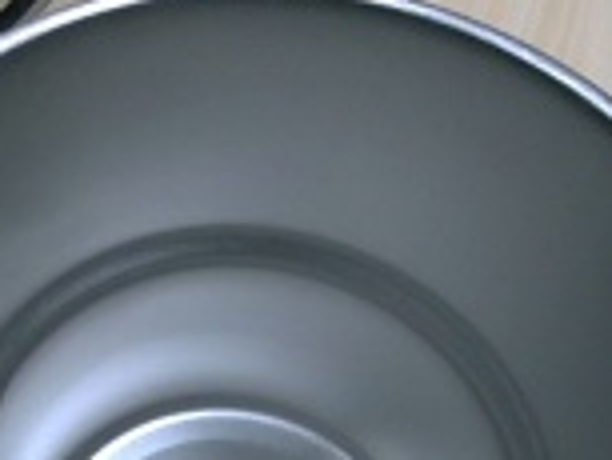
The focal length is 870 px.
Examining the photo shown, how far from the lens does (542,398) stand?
0.299 feet

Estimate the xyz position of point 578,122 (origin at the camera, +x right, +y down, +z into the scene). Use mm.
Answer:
(23, -9, 81)

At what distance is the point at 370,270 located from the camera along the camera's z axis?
104 mm

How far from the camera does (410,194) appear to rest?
0.096 m

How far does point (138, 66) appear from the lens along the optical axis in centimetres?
8.5

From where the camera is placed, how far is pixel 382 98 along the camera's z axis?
9.0cm

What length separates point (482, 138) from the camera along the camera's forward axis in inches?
3.48

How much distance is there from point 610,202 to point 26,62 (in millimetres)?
53

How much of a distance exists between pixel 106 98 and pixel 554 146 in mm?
42

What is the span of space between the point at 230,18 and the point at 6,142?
0.025 meters

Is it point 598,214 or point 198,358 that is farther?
point 198,358

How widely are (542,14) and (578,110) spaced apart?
218 mm

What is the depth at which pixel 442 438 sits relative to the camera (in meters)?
0.103

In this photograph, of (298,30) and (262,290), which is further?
(262,290)

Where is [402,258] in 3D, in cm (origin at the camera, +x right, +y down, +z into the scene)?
(1.0, 0.3, 10.1)

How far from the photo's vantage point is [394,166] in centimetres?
9.5

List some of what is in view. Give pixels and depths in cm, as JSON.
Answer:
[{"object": "cup", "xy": [286, 370], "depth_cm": 11.1}]
